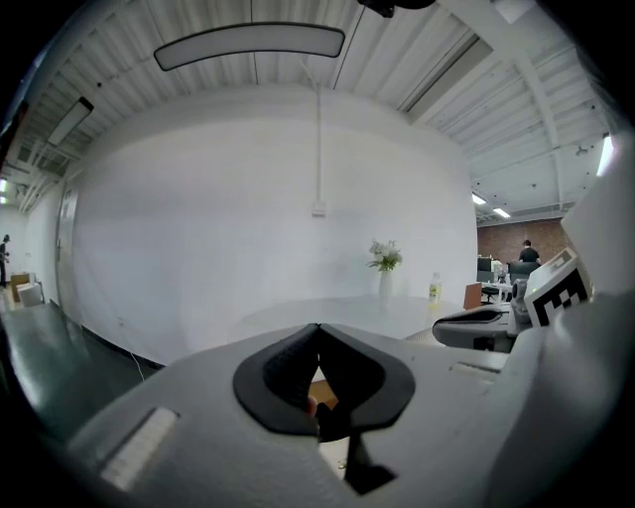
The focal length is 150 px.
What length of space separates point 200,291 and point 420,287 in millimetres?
1591

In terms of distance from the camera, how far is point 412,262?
3.423 ft

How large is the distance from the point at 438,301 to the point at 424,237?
591 mm

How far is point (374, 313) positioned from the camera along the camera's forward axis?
72.0 centimetres

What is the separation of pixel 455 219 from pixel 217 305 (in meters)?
2.14

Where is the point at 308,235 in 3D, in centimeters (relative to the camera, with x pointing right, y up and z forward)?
(-5.6, 10.8, 91.7)

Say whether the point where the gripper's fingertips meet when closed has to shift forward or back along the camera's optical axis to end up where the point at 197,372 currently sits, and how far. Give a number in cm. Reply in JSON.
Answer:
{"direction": "back", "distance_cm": 6.6}

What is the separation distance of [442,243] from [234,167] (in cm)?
174.5

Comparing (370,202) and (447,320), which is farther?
(370,202)

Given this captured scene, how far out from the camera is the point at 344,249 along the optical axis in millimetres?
955

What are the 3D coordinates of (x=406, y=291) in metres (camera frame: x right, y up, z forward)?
(0.681, -0.292, 1.030)

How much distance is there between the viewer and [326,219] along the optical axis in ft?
3.08

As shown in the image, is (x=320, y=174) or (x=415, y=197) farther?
(x=415, y=197)

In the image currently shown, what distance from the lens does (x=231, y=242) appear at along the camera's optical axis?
2.754ft

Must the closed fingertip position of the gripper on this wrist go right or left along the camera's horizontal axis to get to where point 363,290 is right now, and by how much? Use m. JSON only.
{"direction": "right", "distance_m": 0.306}

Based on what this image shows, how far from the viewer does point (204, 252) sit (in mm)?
809

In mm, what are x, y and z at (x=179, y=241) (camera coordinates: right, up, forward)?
(-904, 75, 775)

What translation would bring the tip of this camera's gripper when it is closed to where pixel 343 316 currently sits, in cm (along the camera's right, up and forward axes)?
(12.2, -25.4, 58.3)

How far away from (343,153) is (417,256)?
3.165ft

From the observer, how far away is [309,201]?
3.019 feet

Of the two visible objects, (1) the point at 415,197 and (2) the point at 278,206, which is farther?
(1) the point at 415,197

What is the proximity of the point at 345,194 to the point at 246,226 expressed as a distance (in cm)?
67.2

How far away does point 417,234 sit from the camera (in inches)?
41.62

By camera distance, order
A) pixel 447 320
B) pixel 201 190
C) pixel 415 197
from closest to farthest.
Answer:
pixel 447 320 < pixel 201 190 < pixel 415 197

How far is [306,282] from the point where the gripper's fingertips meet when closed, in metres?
0.82

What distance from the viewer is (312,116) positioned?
3.046ft

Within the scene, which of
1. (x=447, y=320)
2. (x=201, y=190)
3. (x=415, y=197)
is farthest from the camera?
(x=415, y=197)
